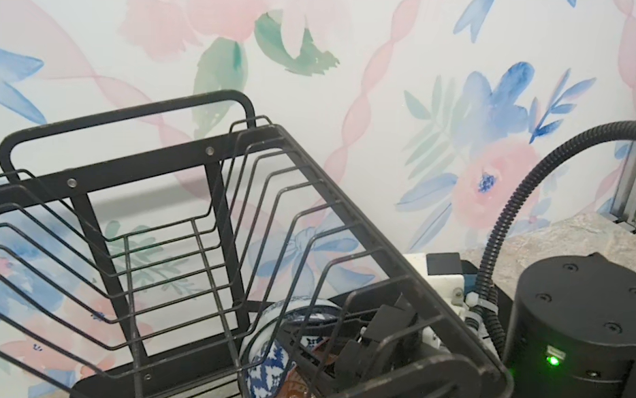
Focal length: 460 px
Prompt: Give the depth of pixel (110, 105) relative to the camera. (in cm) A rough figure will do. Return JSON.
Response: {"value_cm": 41}

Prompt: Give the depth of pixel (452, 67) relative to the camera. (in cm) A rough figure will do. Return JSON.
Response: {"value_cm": 52}

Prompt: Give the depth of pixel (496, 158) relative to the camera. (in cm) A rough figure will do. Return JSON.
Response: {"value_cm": 60}

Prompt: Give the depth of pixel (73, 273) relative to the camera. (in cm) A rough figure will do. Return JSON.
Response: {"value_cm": 41}

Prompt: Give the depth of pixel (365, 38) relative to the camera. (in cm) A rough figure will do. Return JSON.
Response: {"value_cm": 48}

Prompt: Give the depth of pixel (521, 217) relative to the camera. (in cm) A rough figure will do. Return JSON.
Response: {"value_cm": 65}

